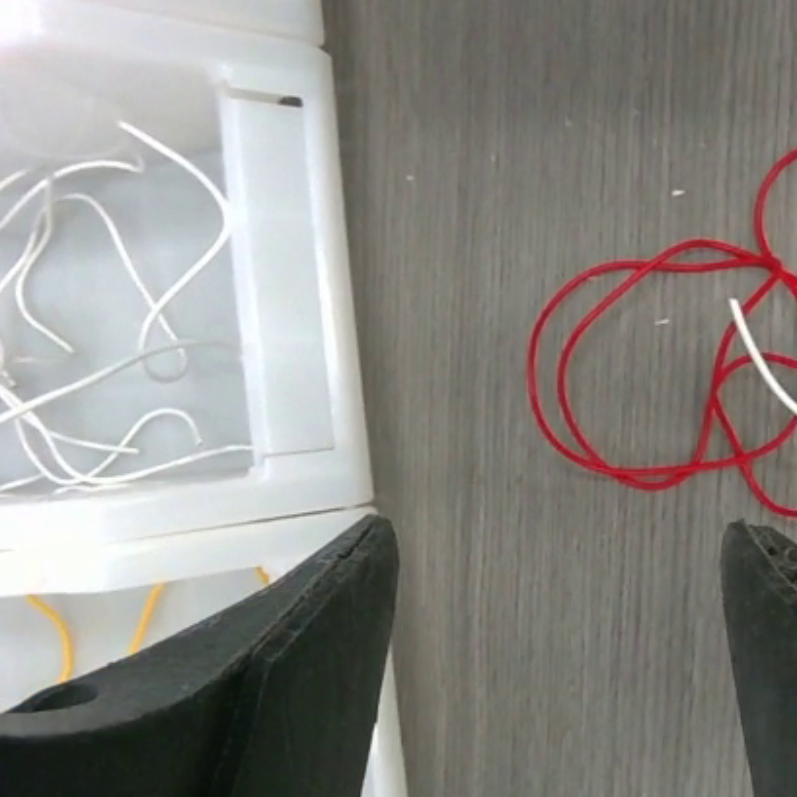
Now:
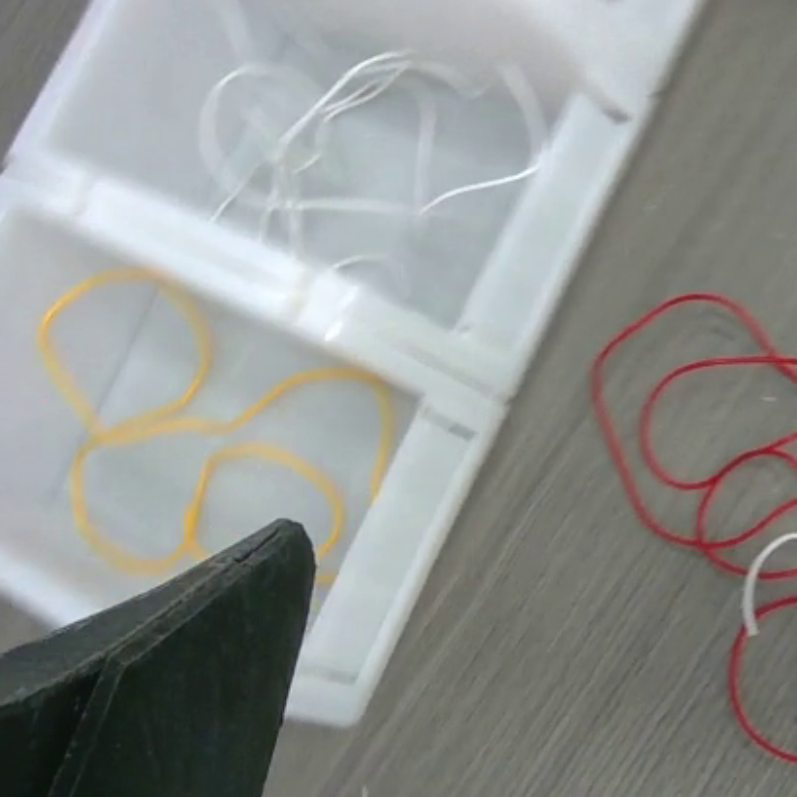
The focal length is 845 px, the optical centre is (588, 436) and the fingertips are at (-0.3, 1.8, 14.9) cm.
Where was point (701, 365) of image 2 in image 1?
[578, 333]
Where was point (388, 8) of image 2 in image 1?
out of view
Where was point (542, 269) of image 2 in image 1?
[313, 331]
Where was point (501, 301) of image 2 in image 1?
[285, 399]
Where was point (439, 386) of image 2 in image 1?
[271, 543]
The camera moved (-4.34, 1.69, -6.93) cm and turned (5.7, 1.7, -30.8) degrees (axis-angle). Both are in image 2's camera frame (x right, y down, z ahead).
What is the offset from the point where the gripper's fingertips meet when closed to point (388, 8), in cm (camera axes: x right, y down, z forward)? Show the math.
Match in image 1: out of view, so can't triangulate
Depth by eye ≈ 30.0 cm
Right of the camera = (x − centre x) × depth ÷ focal length = (388 − 588) × 30.0 ÷ 845 = -7.1 cm
Down from the camera = (y − centre y) × depth ÷ focal length = (8 − 436) × 30.0 ÷ 845 = -15.2 cm
Offset = (right, down, depth) − fingertips = (-7.1, -15.2, 30.0) − (-0.3, 1.8, 14.9) = (-6.8, -17.0, 15.1) cm
Between the fingers? no
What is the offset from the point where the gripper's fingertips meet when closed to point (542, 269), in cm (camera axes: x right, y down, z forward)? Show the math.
Match in image 1: (313, 331)
Lens distortion: small
With the camera's turn undone = (313, 331) rotated by (-5.7, -1.7, 30.8) degrees = (361, 280)
Shift in x = 361 − 542 = -181 px
Pixels from centre = 361 − 588 = -227 px
Depth = (focal length × move right − pixels from centre × move ahead) ÷ shift = (845 × (-4.34) − (-227) × (-6.93)) ÷ (-181) = (-3667.3 − 1573.11) ÷ (-181) = -5240.41 ÷ (-181) = 29.0 cm
Right of the camera = (x − centre x) × depth ÷ focal length = (542 − 588) × 29.0 ÷ 845 = -1.6 cm
Down from the camera = (y − centre y) × depth ÷ focal length = (269 − 436) × 29.0 ÷ 845 = -5.7 cm
Offset = (right, down, depth) − fingertips = (-1.6, -5.7, 29.0) − (-0.3, 1.8, 14.9) = (-1.3, -7.5, 14.1) cm
Between the fingers? no
